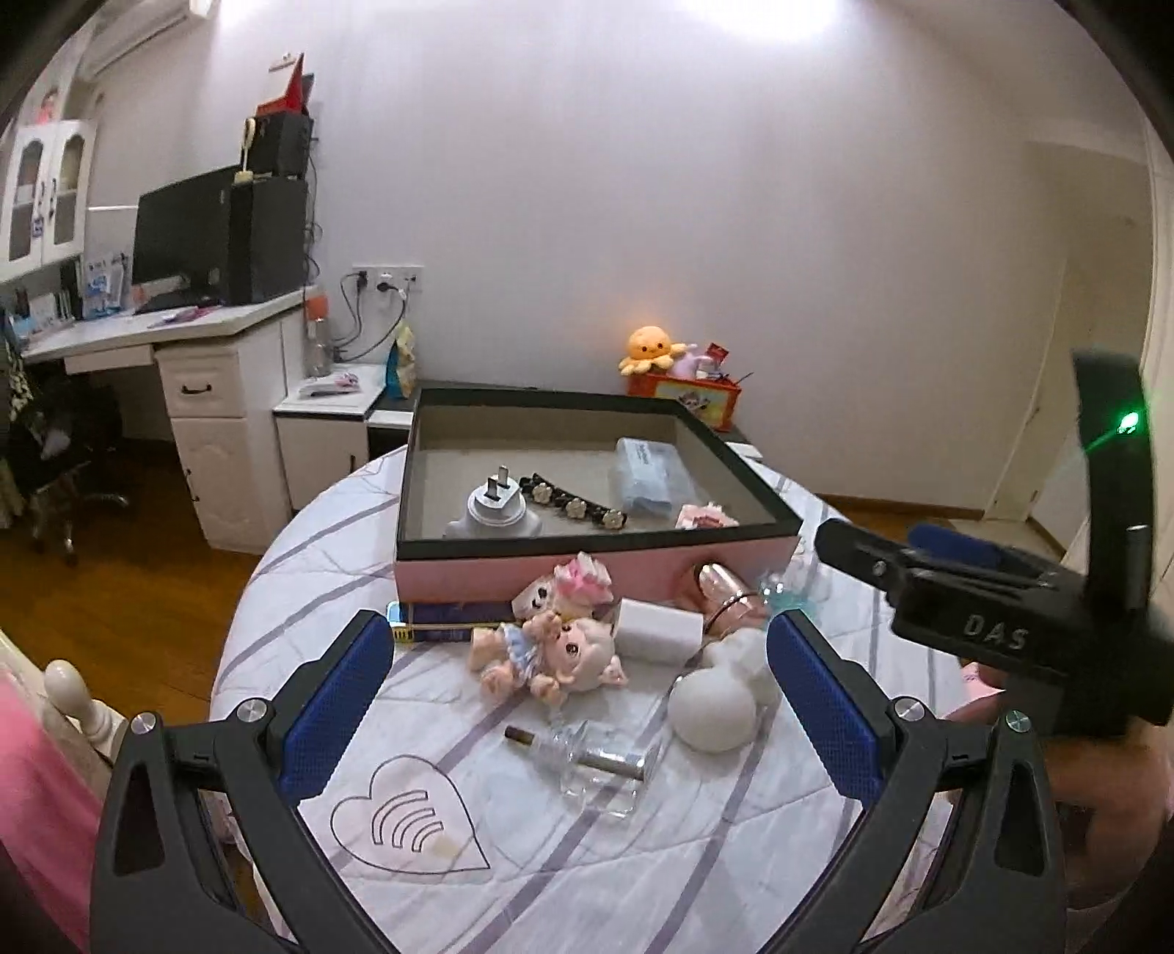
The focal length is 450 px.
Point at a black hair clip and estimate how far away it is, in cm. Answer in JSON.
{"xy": [536, 488], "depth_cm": 36.6}
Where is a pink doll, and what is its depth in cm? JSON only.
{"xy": [580, 657], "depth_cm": 21.6}
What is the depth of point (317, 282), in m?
1.236
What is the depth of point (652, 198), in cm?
123.6
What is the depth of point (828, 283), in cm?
141.3
